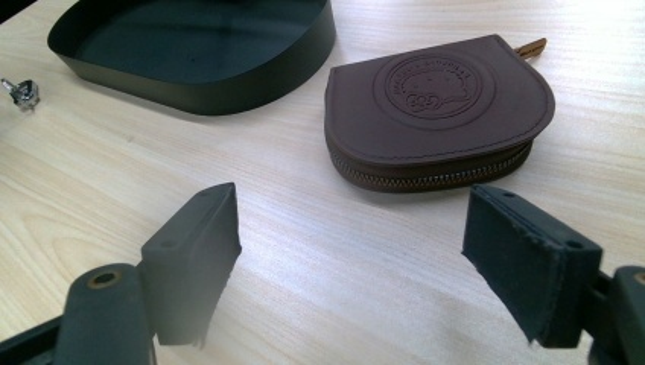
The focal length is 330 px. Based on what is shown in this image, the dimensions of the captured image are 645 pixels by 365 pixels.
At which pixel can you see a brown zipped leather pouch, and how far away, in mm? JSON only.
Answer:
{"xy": [437, 107], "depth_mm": 160}

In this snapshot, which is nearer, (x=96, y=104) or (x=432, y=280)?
(x=432, y=280)

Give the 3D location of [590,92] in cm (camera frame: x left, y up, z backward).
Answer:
(-14.6, 4.9, -17.9)

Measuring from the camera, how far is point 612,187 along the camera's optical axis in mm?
148

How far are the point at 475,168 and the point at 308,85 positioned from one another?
0.129m

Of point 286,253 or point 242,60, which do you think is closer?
point 286,253

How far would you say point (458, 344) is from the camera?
0.126 meters

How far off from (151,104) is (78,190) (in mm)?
83

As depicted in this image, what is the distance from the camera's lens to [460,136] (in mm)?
149

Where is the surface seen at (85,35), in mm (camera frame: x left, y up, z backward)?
(251, 156, -349)

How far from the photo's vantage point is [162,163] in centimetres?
21.9

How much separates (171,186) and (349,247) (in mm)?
120

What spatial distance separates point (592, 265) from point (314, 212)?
0.123 m

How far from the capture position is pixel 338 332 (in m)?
0.138

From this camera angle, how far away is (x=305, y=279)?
0.154 meters

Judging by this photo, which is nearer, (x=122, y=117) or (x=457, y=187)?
(x=457, y=187)

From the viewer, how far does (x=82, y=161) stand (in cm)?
23.8

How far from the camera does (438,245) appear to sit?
0.489 ft
